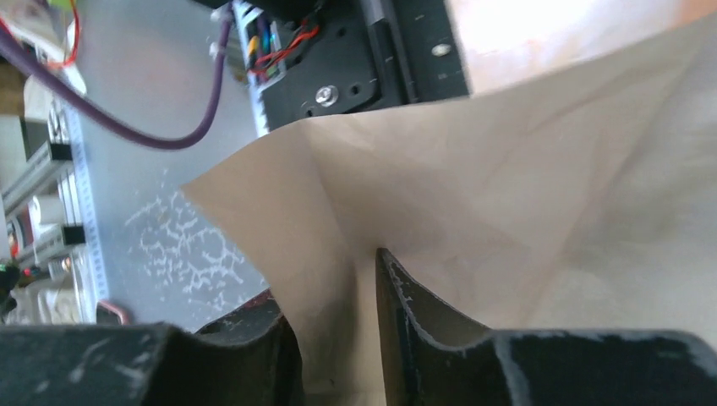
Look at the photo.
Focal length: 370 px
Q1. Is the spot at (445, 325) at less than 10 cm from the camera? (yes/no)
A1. Yes

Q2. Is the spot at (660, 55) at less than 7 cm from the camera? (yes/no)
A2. No

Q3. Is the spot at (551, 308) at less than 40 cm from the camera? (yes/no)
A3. Yes

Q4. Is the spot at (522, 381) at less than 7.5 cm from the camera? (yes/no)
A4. Yes

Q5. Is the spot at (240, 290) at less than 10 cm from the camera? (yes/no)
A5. No

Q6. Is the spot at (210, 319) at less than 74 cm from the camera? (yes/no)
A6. Yes

